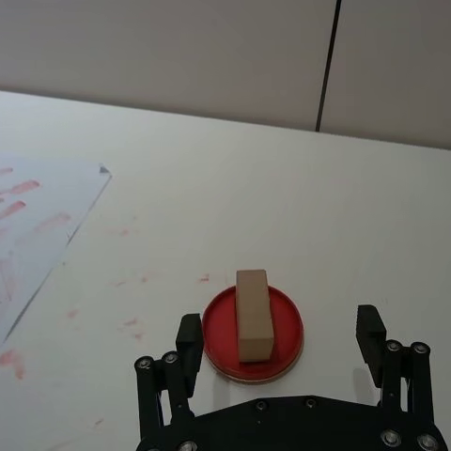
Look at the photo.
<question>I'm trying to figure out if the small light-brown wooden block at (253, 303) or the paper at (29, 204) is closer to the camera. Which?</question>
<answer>the small light-brown wooden block</answer>
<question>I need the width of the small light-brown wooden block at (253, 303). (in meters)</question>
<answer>~0.019 meters</answer>
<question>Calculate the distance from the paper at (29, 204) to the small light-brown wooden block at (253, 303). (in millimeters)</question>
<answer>~234 millimeters</answer>
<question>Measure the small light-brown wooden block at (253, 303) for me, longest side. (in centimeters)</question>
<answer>~5.4 centimeters</answer>
